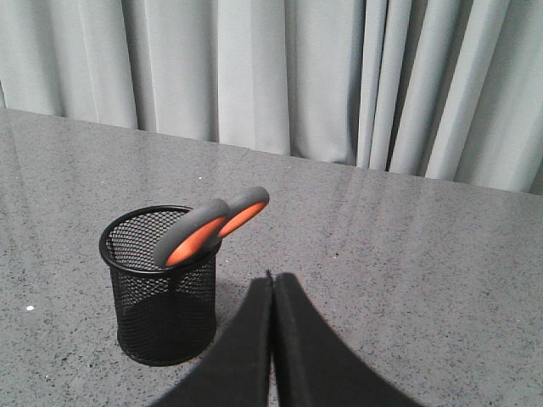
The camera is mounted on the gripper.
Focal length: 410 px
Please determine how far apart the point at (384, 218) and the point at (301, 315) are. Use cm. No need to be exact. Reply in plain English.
Best guess: 48 cm.

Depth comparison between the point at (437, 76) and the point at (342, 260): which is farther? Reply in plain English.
The point at (437, 76) sits farther back.

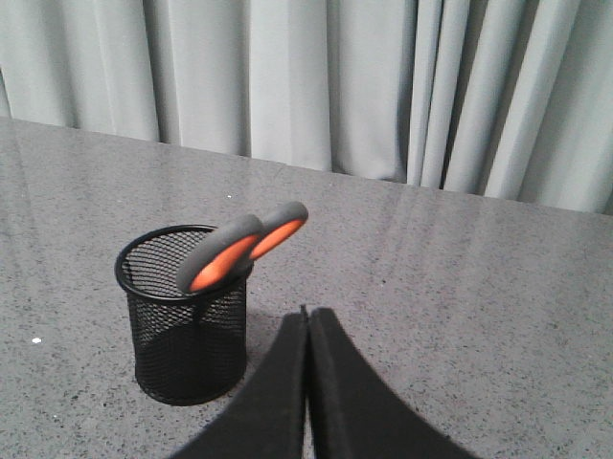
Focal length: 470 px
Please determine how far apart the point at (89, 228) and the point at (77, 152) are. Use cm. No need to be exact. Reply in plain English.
Best guess: 23 cm.

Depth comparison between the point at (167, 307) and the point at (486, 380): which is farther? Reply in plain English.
The point at (486, 380) sits farther back.

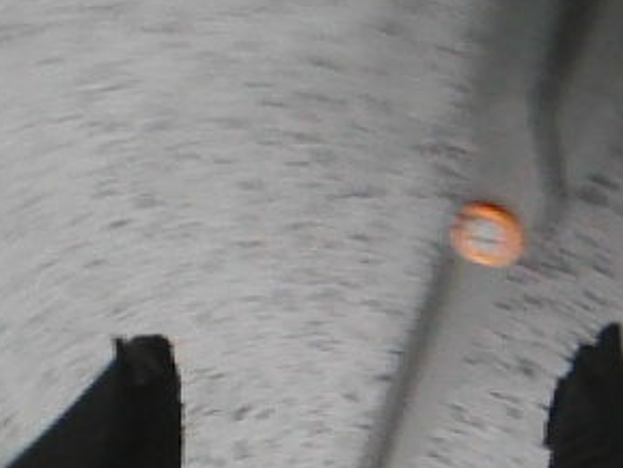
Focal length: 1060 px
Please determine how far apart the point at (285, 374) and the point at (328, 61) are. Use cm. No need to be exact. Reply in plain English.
Best guess: 8 cm.

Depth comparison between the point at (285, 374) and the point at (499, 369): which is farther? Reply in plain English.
The point at (285, 374) sits farther back.

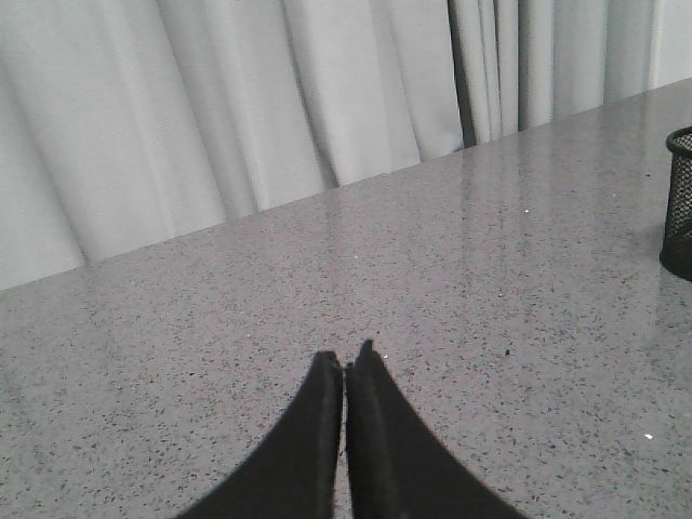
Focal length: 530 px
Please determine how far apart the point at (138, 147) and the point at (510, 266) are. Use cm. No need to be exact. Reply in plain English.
Best guess: 40 cm.

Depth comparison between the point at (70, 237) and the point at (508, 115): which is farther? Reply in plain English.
The point at (508, 115) sits farther back.

